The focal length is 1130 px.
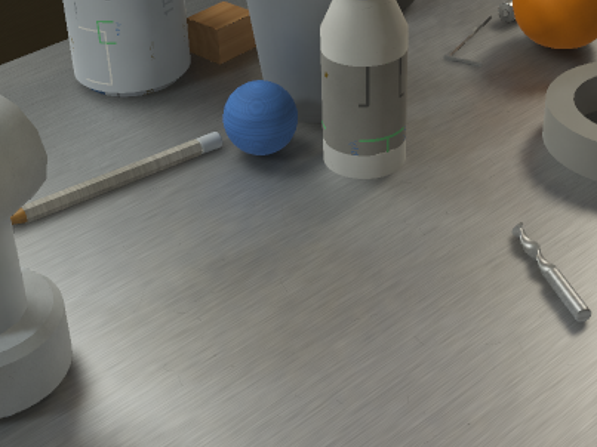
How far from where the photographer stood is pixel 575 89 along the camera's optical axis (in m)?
0.651

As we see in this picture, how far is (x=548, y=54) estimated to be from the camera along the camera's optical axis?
74.0 centimetres

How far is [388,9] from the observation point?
580mm

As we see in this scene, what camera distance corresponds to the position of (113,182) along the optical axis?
24.39 inches

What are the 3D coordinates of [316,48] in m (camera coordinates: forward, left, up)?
(0.641, -0.010, 0.100)

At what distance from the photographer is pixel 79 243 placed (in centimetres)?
58.4

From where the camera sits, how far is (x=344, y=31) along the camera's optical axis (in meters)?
0.580

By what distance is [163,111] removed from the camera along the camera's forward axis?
696 mm

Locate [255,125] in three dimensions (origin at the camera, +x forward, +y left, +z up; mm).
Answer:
(622, 24, 54)

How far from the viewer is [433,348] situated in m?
0.510

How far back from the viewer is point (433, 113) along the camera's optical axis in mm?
682
